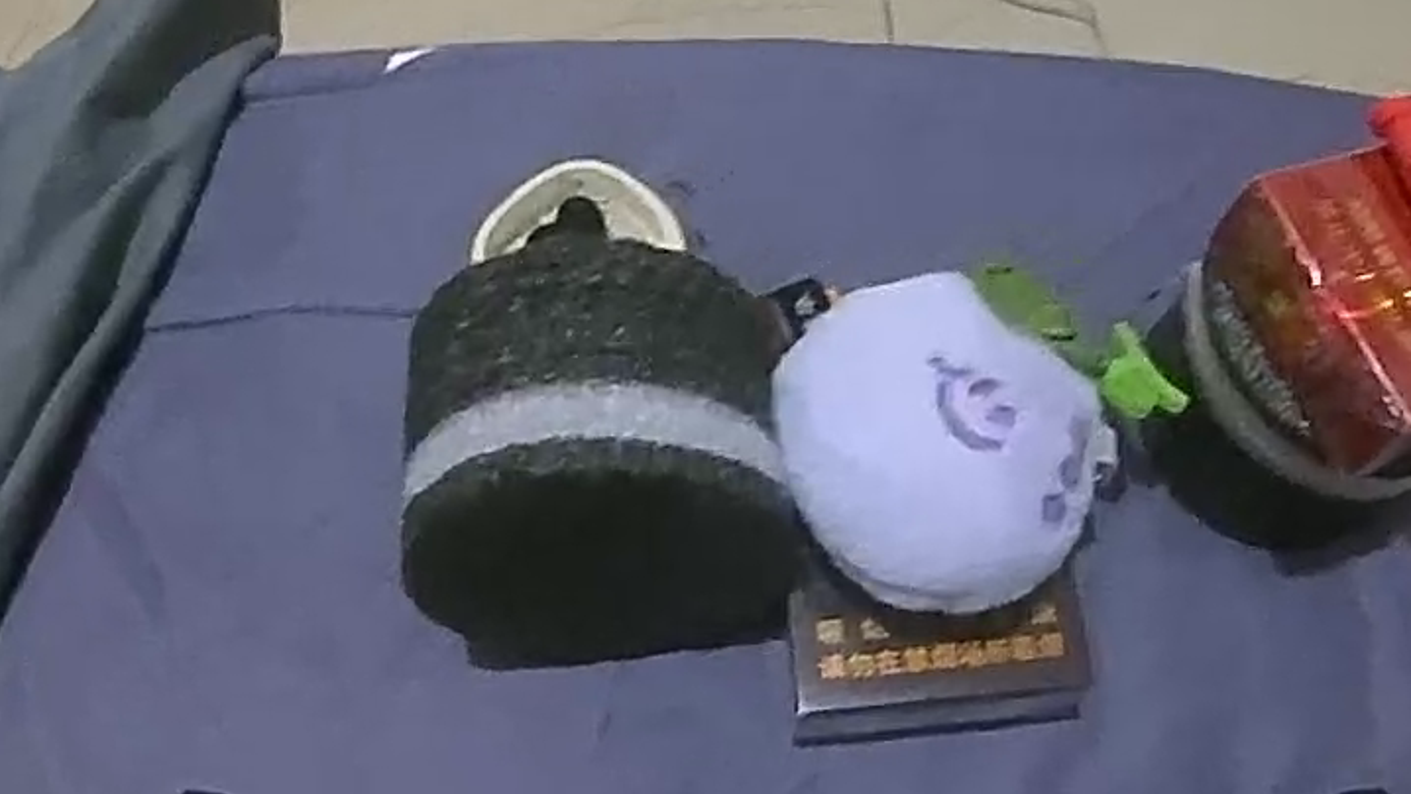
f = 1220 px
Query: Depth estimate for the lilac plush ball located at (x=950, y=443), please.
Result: 0.200 metres
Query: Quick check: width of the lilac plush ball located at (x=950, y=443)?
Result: 0.062 metres
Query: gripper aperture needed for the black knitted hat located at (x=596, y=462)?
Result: 0.060 metres
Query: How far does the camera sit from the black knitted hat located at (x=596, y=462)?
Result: 0.184 metres
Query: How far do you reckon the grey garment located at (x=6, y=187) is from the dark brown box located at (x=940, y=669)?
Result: 0.250 metres
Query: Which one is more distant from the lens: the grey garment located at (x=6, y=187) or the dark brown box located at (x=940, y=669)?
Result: The grey garment
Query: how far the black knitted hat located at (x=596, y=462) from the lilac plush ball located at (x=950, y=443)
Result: 0.058 metres
